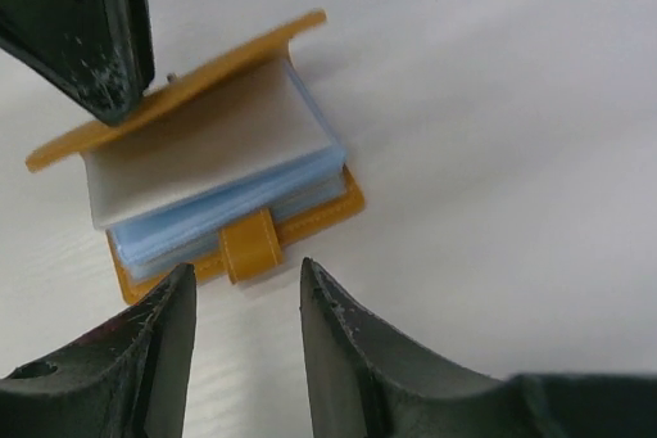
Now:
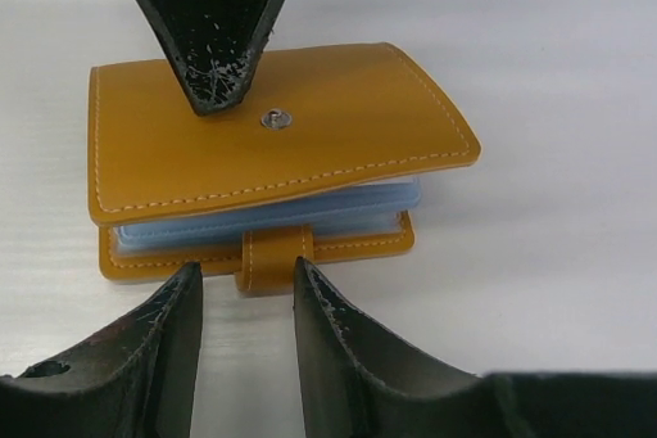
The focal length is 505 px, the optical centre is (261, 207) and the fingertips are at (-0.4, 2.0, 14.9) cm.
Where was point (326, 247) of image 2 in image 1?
[292, 227]
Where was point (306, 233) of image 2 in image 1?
[265, 216]
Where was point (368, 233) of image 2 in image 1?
[321, 202]
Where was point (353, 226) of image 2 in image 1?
[306, 199]
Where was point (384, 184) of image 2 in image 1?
[309, 152]
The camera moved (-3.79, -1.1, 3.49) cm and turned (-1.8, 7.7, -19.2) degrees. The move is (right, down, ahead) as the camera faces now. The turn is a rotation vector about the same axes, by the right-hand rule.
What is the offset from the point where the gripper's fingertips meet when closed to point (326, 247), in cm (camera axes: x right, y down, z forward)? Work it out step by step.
In image 1: (292, 227)
Lens distortion: small
Corrected for the turn = (292, 227) rotated by (1.8, -7.7, 19.2) degrees = (220, 209)
Shift in x = 220 − 326 = -106 px
Pixels from centre = 220 − 261 = -41 px
Depth = (focal length × move right − pixels from centre × move ahead) ÷ shift = (505 × (-3.79) − (-41) × 3.49) ÷ (-106) = (-1913.95 − (-143.09)) ÷ (-106) = -1770.86 ÷ (-106) = 16.7 cm
Right of the camera = (x − centre x) × depth ÷ focal length = (326 − 261) × 16.7 ÷ 505 = 2.1 cm
Down from the camera = (y − centre y) × depth ÷ focal length = (247 − 207) × 16.7 ÷ 505 = 1.3 cm
Offset = (right, down, depth) − fingertips = (2.1, 1.3, 16.7) − (-0.4, 2.0, 14.9) = (2.5, -0.7, 1.8) cm
If I closed now, would that point be between the fingertips? no
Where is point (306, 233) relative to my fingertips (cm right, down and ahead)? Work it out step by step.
In image 1: (265, 216)
Lens distortion: small
Corrected for the turn = (265, 216) rotated by (1.8, -7.7, 19.2) degrees = (197, 190)
Shift in x = 197 − 306 = -109 px
Pixels from centre = 197 − 261 = -64 px
Depth = (focal length × move right − pixels from centre × move ahead) ÷ shift = (505 × (-3.79) − (-64) × 3.49) ÷ (-109) = (-1913.95 − (-223.36)) ÷ (-109) = -1690.59 ÷ (-109) = 15.5 cm
Right of the camera = (x − centre x) × depth ÷ focal length = (306 − 261) × 15.5 ÷ 505 = 1.4 cm
Down from the camera = (y − centre y) × depth ÷ focal length = (233 − 207) × 15.5 ÷ 505 = 0.8 cm
Offset = (right, down, depth) − fingertips = (1.4, 0.8, 15.5) − (-0.4, 2.0, 14.9) = (1.8, -1.2, 0.6) cm
If I closed now, would that point be between the fingertips? maybe
